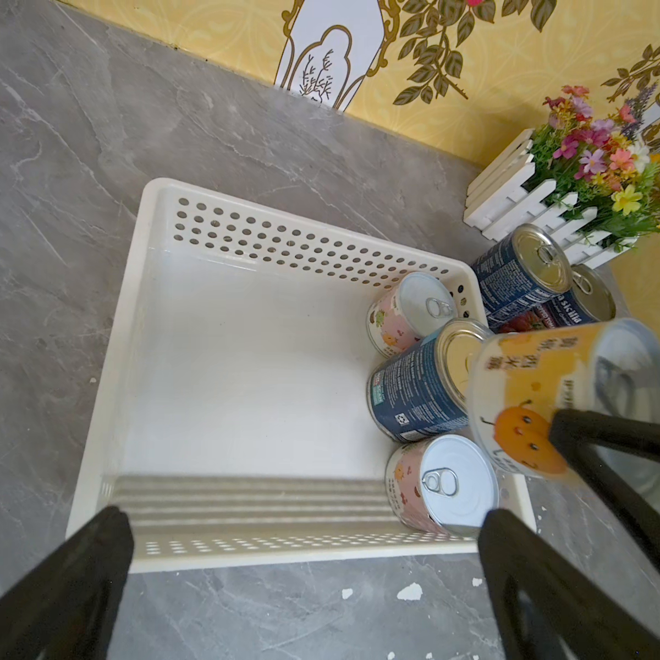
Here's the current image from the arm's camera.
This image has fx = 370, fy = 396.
end effector approach offset of the pink can at column 412, row 310	27.8 centimeters
closest to fingertips between the white holed basket at column 239, row 450 and the dark blue can at column 522, row 271	the white holed basket
the pink can at column 412, row 310 sideways distance from gripper	11.6 centimeters right
